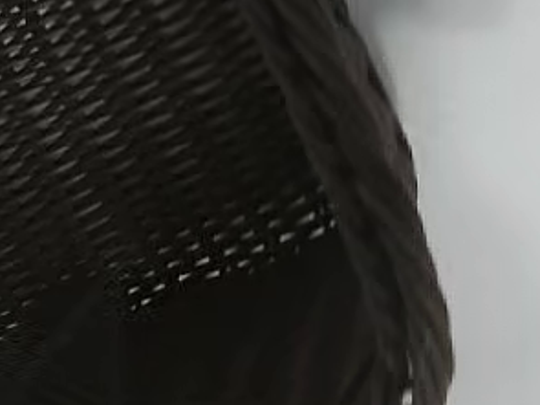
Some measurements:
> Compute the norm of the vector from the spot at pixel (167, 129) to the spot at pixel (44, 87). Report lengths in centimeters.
5.1 centimeters
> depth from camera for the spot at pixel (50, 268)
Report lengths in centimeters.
35.6 centimeters
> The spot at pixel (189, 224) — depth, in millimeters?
330 millimeters
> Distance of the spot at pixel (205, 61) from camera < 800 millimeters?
yes
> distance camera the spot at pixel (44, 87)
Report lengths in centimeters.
34.4 centimeters
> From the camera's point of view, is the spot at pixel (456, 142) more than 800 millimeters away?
no
